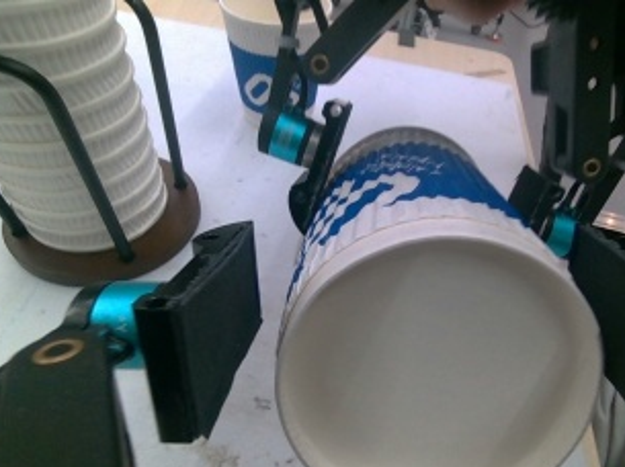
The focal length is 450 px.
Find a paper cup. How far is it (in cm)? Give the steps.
Position in the image: (439, 349)
Edges: (285, 310), (589, 310)
Size in the image = 589 − 285 = 304 px
Physical size ≈ 5.1 cm
Distance = focal length × physical size ÷ size in the image = 450 × 5.1 ÷ 304 = 7.5 cm
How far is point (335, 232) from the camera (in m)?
0.079
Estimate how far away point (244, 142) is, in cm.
35.2
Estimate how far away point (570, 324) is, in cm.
7.5
